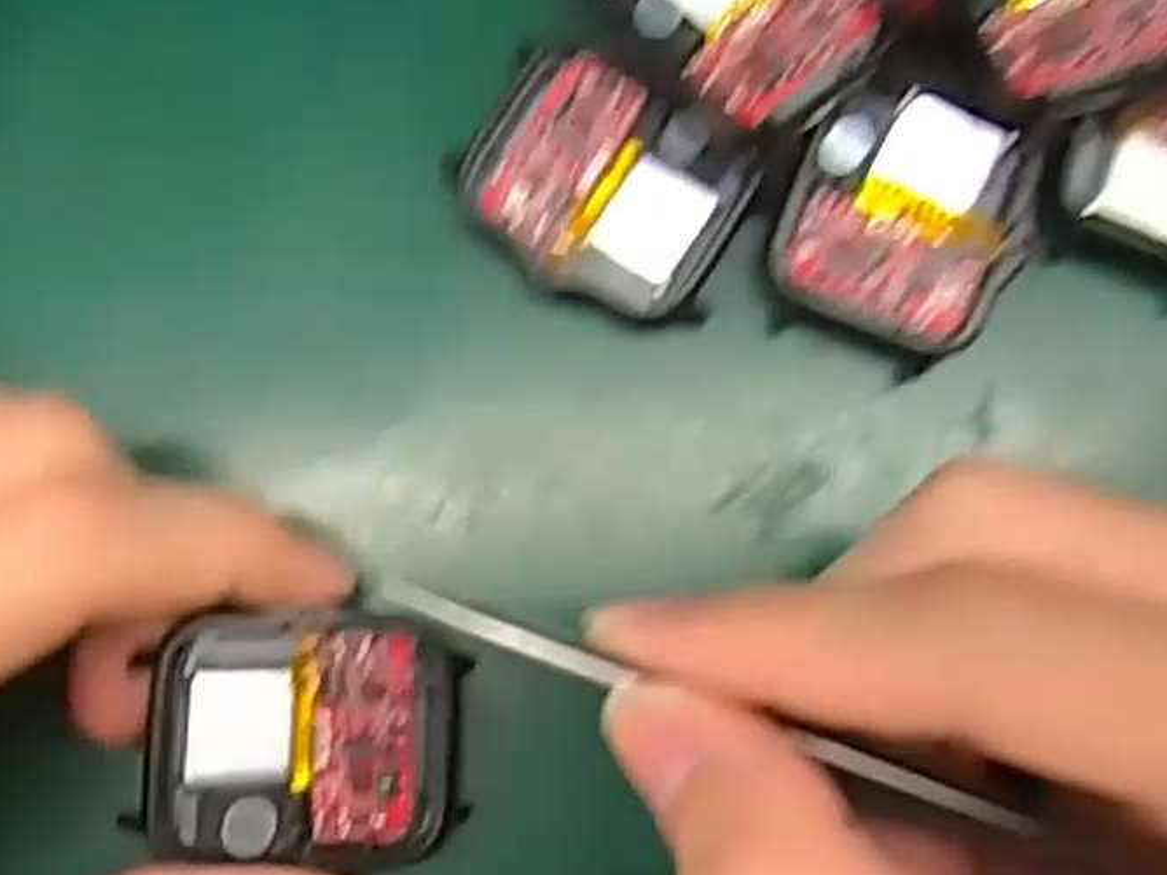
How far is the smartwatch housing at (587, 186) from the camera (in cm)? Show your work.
Edge pixels: (486, 120), (720, 257)
Physical size ≈ 4.4 cm
Apparent size = √((720 − 486)² + (257 − 120)²) = 271 px
Focal length ≈ 1280 px
Distance = focal length × physical size ÷ apparent size = 1280 × 4.4 ÷ 271 = 20.8 cm
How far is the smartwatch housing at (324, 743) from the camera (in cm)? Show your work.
Edge pixels: (143, 743), (460, 743)
Physical size ≈ 4.7 cm
Apparent size = 460 − 143 = 317 px
Distance = focal length × physical size ÷ apparent size = 1280 × 4.7 ÷ 317 = 19.0 cm
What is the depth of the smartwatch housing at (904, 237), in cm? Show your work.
Edge pixels: (960, 98), (858, 334)
Physical size ≈ 4.2 cm
Apparent size = √((960 − 858)² + (334 − 98)²) = 257 px
Distance = focal length × physical size ÷ apparent size = 1280 × 4.2 ÷ 257 = 20.9 cm
